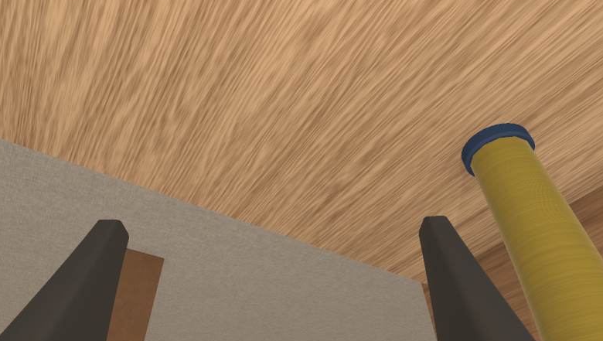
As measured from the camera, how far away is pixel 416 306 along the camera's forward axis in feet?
8.64

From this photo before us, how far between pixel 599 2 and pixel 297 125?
34.6 cm

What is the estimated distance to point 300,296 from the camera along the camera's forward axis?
8.123ft

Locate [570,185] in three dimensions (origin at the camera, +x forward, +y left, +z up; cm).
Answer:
(60.5, -42.1, -2.4)

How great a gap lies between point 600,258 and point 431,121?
231 mm

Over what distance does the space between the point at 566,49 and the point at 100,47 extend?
516 mm

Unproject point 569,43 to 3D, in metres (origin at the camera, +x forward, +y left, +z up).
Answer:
(0.429, -0.297, 0.141)

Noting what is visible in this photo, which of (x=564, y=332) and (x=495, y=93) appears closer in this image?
(x=564, y=332)

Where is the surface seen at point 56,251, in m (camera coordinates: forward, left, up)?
(2.018, 1.312, -0.435)

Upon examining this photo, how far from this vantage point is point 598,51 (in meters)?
0.44

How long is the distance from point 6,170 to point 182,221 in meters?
0.75

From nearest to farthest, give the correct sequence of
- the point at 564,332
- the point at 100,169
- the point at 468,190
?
the point at 564,332 < the point at 100,169 < the point at 468,190

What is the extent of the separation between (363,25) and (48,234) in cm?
207.3

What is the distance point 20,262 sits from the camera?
2084 mm

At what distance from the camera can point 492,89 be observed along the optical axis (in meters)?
0.47

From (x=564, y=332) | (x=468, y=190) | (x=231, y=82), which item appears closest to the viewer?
(x=564, y=332)

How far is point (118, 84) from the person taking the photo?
44.6cm

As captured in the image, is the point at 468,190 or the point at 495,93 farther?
the point at 468,190

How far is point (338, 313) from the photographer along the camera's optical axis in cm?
268.0

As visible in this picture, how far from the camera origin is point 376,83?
457 mm

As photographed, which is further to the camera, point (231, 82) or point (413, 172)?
point (413, 172)

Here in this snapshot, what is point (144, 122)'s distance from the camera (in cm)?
48.7

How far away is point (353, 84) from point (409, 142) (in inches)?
5.05
